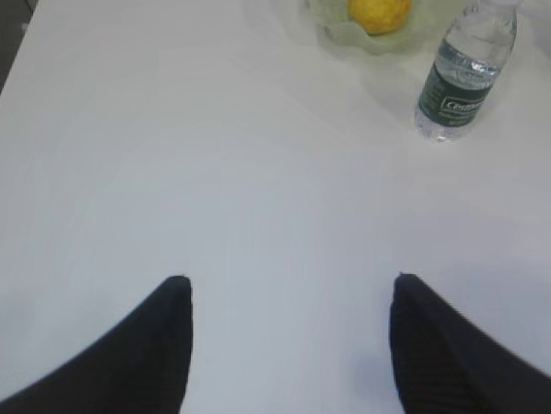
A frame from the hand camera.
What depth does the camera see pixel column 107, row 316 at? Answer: About 0.367 metres from the camera.
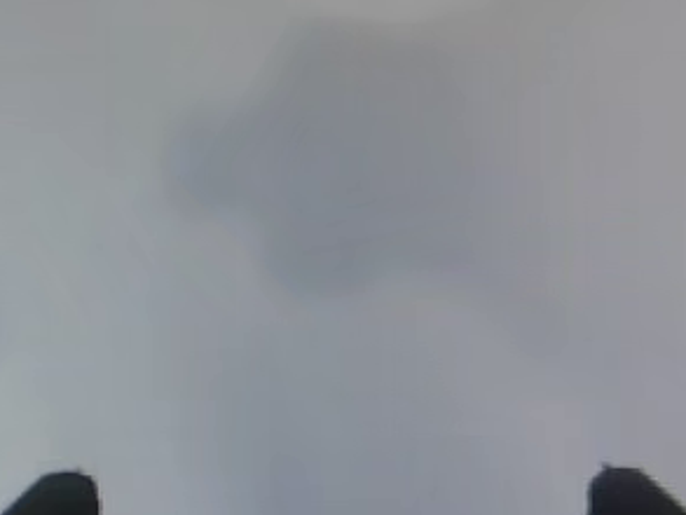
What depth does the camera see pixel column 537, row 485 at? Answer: About 0.253 metres from the camera.
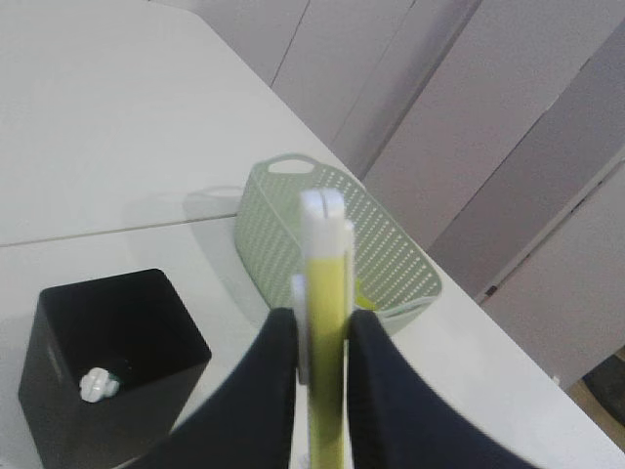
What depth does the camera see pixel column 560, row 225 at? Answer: About 1.500 metres from the camera.
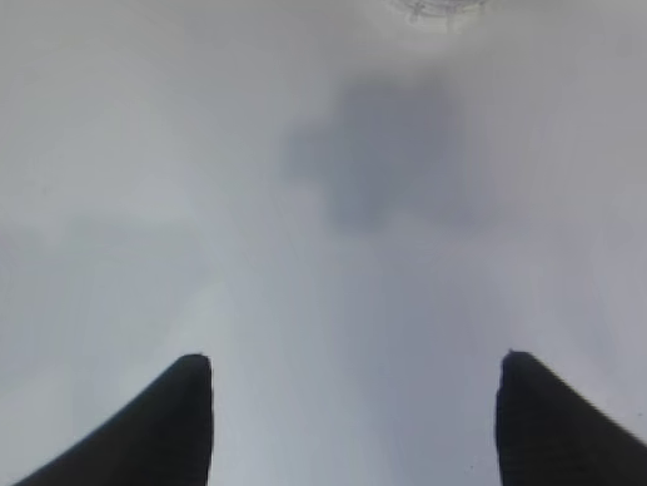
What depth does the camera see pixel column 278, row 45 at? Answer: About 0.238 metres from the camera.
